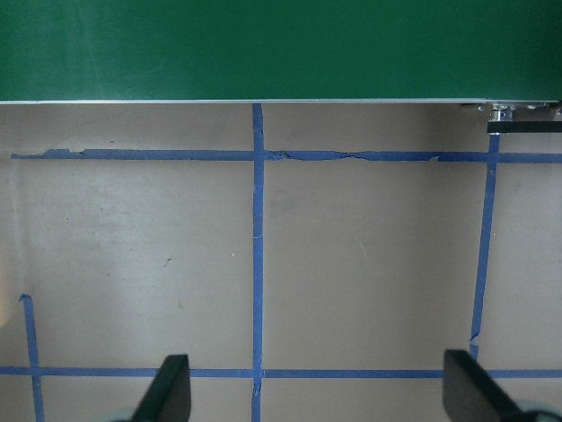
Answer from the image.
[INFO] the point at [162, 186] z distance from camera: 0.427 m
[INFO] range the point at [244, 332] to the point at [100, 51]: 0.306 m
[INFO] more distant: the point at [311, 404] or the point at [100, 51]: the point at [311, 404]
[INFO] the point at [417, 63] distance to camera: 0.337 m
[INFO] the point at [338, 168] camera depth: 0.424 m
